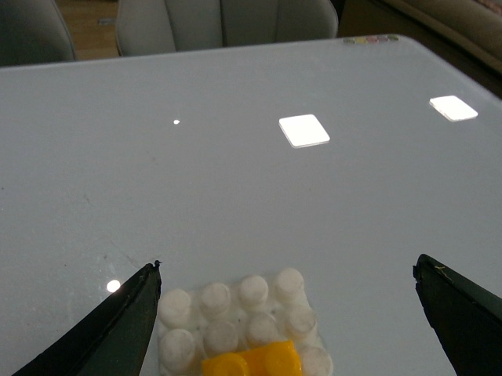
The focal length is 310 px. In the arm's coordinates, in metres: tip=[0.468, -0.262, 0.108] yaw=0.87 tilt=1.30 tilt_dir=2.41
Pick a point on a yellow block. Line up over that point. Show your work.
Yellow block: at (251, 362)
Going straight down, the gripper lands at: (238, 366)
Gap right in the image: about 0.008 m
Gap up in the image: about 0.004 m
Image right, in the arm's axes = (cos(yaw), sin(yaw)) = (cos(0.87), sin(0.87)) = (0.645, 0.764)
Image up, in the arm's axes = (-sin(yaw), cos(yaw)) = (-0.764, 0.645)
Move = gap right * image right + gap up * image up = 0.008 * (0.645, 0.764) + 0.004 * (-0.764, 0.645) = (0.002, 0.009) m
New position = tip + move = (0.468, -0.262) + (0.002, 0.009) = (0.470, -0.253) m
Length of the move = sqrt(0.002^2 + 0.009^2) = 0.009 m
Lined up to begin with (within 0.02 m)? 0.009 < 0.02, so yes
